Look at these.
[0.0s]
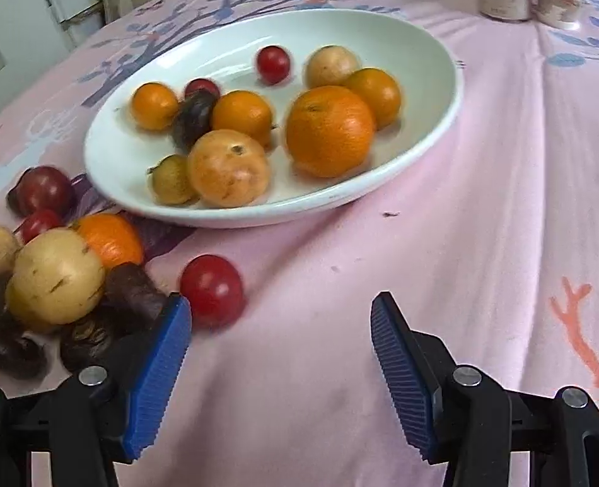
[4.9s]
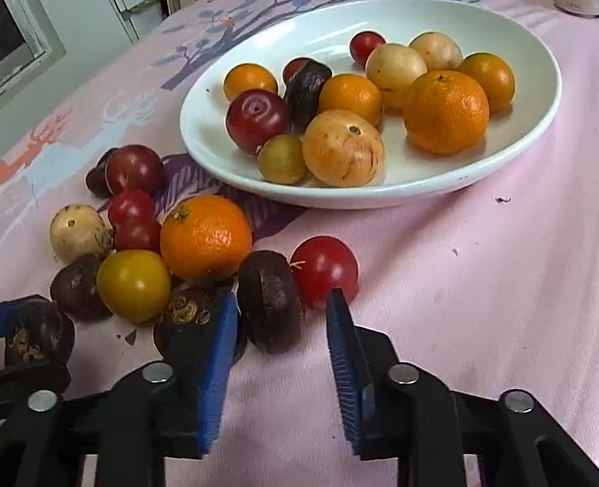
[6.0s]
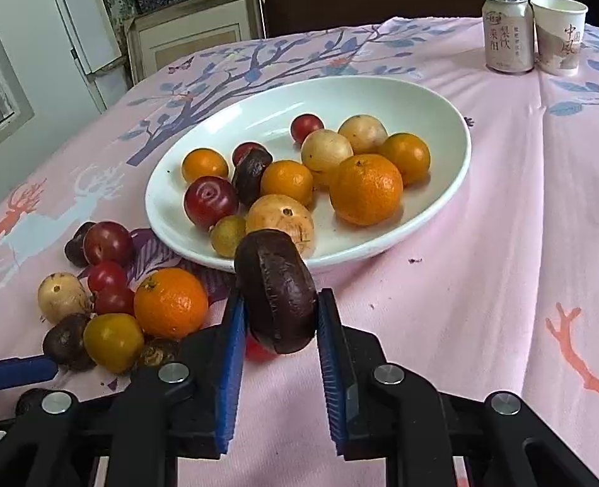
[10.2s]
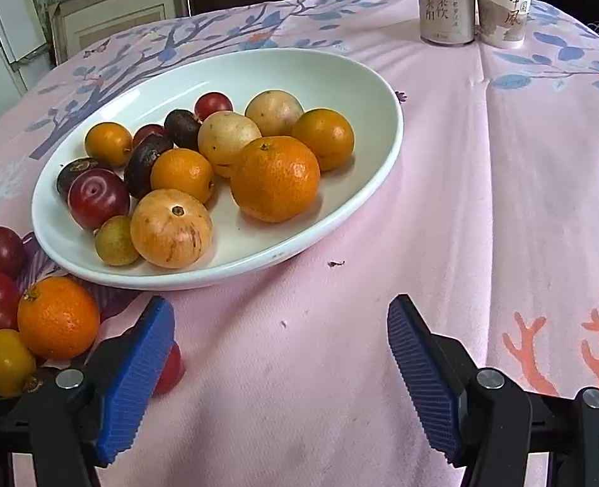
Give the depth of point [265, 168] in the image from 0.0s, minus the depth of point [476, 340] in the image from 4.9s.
5.5 centimetres.
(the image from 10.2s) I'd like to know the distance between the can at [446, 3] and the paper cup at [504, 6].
6.4 centimetres.
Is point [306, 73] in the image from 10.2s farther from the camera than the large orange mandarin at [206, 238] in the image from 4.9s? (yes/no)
Yes.
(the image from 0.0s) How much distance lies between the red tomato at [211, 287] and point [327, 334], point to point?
5.0 centimetres.
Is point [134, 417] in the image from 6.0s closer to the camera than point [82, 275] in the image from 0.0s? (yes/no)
Yes.
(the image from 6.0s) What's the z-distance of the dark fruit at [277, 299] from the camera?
11.6 centimetres.
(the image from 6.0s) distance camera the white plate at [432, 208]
20.8 centimetres.
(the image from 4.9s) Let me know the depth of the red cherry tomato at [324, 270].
15.2 centimetres.
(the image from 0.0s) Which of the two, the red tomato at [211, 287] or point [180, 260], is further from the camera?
Point [180, 260].
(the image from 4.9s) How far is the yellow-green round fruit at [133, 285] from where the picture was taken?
16.9 centimetres.
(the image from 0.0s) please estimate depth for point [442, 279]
16.0 centimetres.
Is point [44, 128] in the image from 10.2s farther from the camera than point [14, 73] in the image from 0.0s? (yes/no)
No.
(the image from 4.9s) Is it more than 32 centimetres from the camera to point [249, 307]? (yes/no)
No.
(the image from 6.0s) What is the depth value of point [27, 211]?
39.4 centimetres.
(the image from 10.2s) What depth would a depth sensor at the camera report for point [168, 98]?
31.8 centimetres.
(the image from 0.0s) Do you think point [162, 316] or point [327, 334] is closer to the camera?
Point [162, 316].
